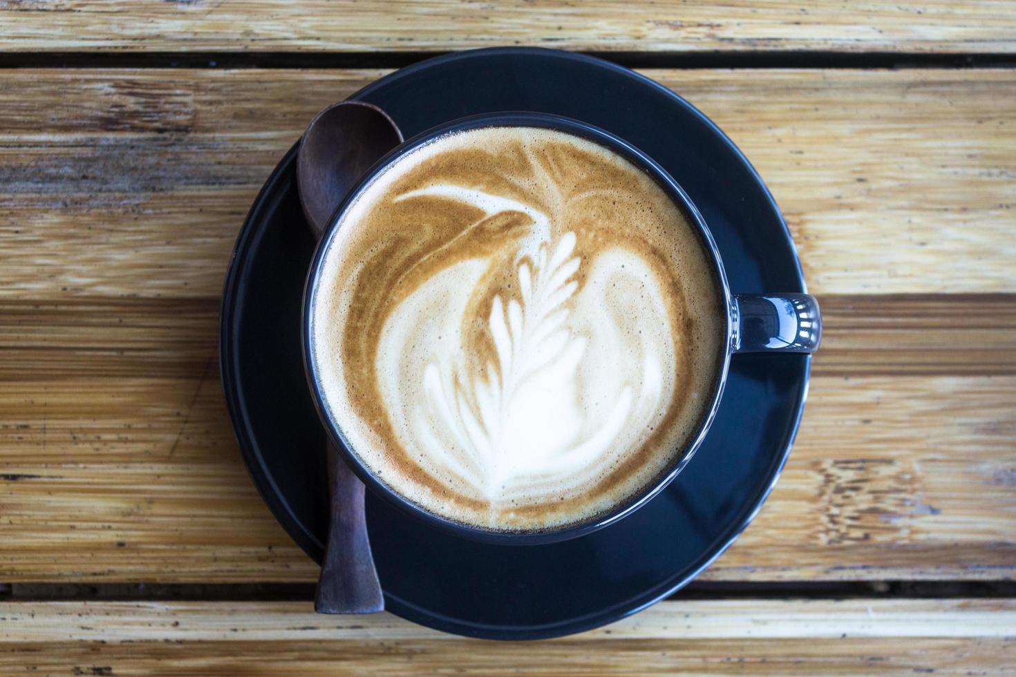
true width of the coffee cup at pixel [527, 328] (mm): 105
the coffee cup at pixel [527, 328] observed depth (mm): 247
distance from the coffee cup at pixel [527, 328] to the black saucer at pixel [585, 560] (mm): 70
